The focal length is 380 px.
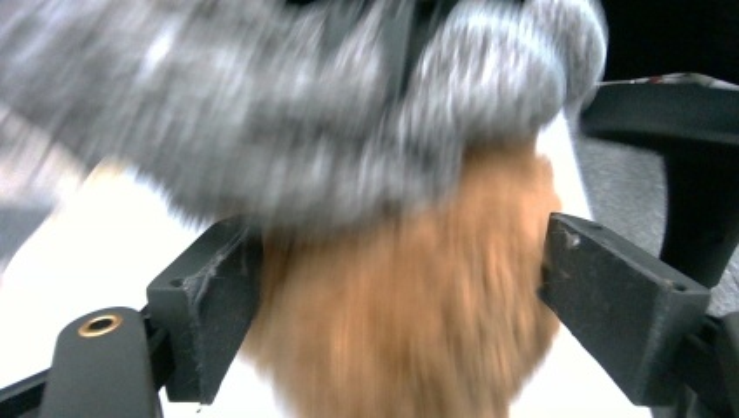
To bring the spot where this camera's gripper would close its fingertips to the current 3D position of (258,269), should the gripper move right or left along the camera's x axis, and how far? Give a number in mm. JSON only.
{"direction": "left", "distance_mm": 38}

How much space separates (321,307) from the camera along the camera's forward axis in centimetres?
9.1

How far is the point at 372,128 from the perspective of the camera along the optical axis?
10.3cm

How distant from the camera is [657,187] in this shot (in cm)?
110.5

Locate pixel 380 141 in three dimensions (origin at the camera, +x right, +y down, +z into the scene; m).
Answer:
(0.003, -0.018, 0.104)

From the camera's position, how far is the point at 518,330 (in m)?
0.09

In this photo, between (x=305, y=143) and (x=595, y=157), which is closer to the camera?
(x=305, y=143)

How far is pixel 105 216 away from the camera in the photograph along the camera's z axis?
1.299 feet

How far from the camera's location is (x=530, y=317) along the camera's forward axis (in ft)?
0.31

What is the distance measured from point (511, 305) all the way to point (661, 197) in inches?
50.21

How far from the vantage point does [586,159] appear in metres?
1.21

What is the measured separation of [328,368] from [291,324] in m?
0.01

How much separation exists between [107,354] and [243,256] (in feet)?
0.11

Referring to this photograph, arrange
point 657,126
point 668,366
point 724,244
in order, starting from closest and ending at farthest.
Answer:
1. point 668,366
2. point 657,126
3. point 724,244

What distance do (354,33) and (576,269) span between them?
3.24 inches

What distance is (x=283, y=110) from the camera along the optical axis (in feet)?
0.33

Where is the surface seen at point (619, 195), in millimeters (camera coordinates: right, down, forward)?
(733, -39, 1103)

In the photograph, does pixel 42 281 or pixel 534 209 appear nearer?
pixel 534 209

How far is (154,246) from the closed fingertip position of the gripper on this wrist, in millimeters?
323

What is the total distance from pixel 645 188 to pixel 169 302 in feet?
4.41

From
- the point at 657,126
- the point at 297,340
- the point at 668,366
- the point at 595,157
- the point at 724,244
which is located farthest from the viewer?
the point at 595,157

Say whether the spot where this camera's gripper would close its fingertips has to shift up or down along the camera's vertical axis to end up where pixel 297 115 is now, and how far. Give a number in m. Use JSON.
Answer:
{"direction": "up", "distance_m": 0.032}

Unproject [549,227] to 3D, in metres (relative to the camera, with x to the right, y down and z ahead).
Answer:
(0.046, 0.005, 0.096)

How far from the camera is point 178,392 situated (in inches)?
2.84

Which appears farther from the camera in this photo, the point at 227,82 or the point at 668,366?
the point at 227,82

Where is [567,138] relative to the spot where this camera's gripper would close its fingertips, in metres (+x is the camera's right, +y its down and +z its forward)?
(0.184, -0.077, 0.256)

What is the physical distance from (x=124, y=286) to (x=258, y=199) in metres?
0.30
